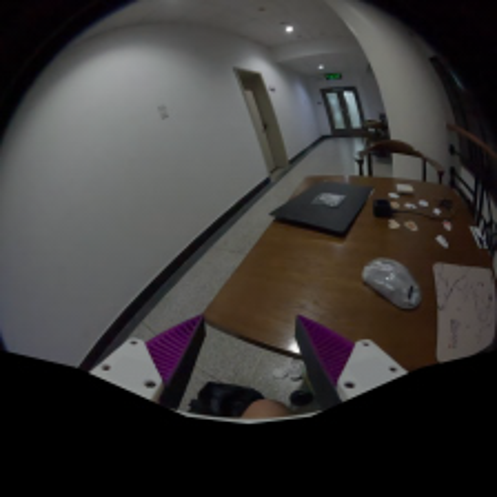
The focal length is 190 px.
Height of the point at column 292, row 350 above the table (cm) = 0.0
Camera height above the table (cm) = 27.2
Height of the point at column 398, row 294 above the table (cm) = 2.0
